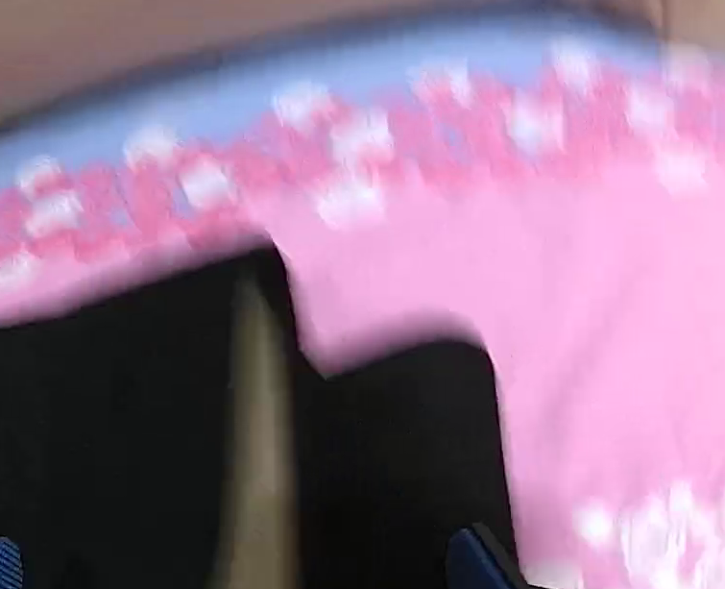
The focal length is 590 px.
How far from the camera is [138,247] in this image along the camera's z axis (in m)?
0.319

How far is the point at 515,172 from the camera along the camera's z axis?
0.309 metres

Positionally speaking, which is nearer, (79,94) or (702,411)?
(702,411)

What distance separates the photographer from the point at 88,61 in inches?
13.25

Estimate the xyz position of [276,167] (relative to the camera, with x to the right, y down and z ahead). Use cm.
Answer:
(-4.9, -7.6, 34.4)

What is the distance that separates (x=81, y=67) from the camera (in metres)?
0.342

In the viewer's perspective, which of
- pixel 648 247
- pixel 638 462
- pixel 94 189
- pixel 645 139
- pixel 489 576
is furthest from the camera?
pixel 94 189

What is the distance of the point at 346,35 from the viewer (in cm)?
39.0

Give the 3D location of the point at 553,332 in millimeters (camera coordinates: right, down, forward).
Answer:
(80, 14, 238)

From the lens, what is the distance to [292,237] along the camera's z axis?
0.986 feet

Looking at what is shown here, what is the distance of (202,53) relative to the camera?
365 mm

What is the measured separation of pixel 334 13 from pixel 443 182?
14.5 cm

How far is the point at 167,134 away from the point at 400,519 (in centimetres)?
32.7

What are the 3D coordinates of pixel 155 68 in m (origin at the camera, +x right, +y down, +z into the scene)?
(-0.135, -0.160, 0.370)

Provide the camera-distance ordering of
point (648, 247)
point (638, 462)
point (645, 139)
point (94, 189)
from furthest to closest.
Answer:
1. point (94, 189)
2. point (645, 139)
3. point (648, 247)
4. point (638, 462)

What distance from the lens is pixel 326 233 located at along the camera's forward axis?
29.8 centimetres

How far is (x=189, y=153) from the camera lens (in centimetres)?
37.3

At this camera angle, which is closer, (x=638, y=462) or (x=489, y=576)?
(x=489, y=576)

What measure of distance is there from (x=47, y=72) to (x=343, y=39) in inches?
8.05

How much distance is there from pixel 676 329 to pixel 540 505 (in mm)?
105

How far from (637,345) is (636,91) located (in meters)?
0.210

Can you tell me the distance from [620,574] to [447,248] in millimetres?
165
